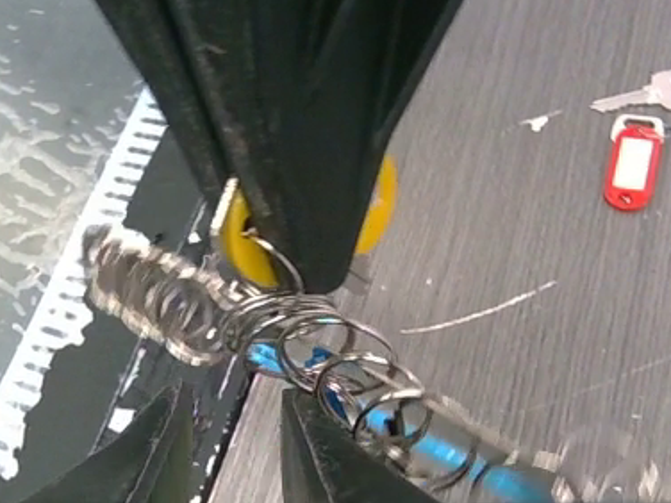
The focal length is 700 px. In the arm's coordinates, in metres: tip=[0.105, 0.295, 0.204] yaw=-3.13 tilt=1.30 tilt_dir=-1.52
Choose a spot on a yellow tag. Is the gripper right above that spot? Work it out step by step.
Yellow tag: at (245, 255)
Where the gripper would land: (235, 402)
Offset right in the image ≈ 0.008 m
Offset up in the image ≈ 0.011 m
Image right, in the arm's axes = (cos(yaw), sin(yaw)) = (cos(-3.13), sin(-3.13)) = (-1.000, -0.012)
Image up, in the arm's axes = (-sin(yaw), cos(yaw)) = (0.012, -1.000)
Move = offset right × image right + offset up × image up = 0.008 × (-1.000, -0.012) + 0.011 × (0.012, -1.000) = (-0.008, -0.011) m
New position = tip + move = (0.105, 0.295) + (-0.008, -0.011) = (0.097, 0.284) m
Distance to move = √((-0.008)² + (-0.011)²) = 0.014 m
Lined up (within 0.02 m)? 0.014 < 0.02, so yes
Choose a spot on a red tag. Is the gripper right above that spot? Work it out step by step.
Red tag: at (630, 184)
Where the gripper would land: (235, 402)
Offset right in the image ≈ 0.177 m
Offset up in the image ≈ 0.163 m
Image right, in the arm's axes = (cos(yaw), sin(yaw)) = (cos(-3.13), sin(-3.13)) = (-1.000, -0.012)
Image up, in the arm's axes = (-sin(yaw), cos(yaw)) = (0.012, -1.000)
Move = offset right × image right + offset up × image up = 0.177 × (-1.000, -0.012) + 0.163 × (0.012, -1.000) = (-0.175, -0.165) m
New position = tip + move = (0.105, 0.295) + (-0.175, -0.165) = (-0.070, 0.130) m
Distance to move = √((-0.175)² + (-0.165)²) = 0.241 m
Lined up (within 0.02 m)? 0.241 ≥ 0.02, so no
